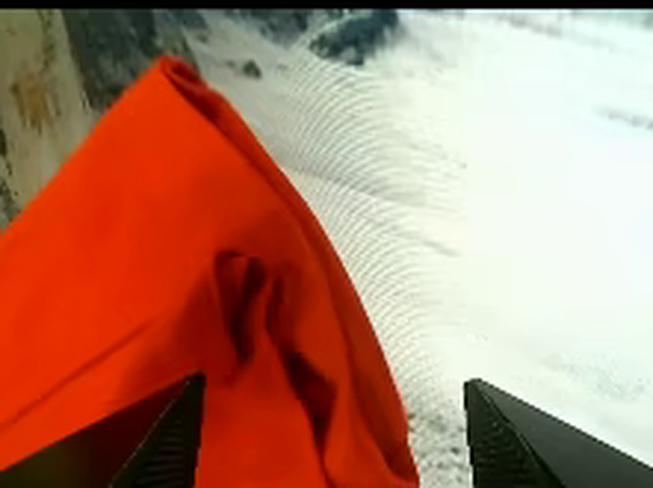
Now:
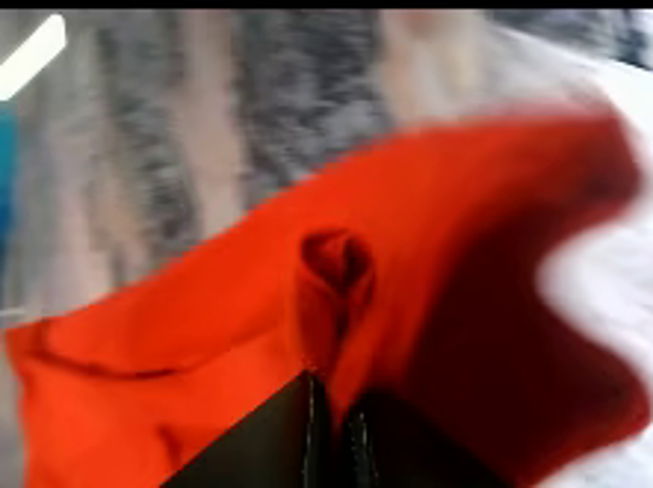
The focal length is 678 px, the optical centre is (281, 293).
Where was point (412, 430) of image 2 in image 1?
on the gripper
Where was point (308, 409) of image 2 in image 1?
on the gripper
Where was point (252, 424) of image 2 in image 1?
on the gripper
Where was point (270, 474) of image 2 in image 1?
on the gripper
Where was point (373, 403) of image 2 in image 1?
on the gripper
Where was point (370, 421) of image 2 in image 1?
on the gripper
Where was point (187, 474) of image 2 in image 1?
on the gripper
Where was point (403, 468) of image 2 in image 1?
on the gripper
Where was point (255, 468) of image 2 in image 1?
on the gripper
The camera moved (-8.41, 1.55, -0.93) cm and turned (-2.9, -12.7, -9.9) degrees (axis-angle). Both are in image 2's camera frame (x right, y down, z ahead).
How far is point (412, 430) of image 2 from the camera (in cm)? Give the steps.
Same point in image 1: it moves with the camera, so can't triangulate
Depth by eye ≈ 12.9 cm
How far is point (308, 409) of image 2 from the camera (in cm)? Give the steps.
Same point in image 1: it moves with the camera, so can't triangulate
Depth by eye ≈ 14.3 cm
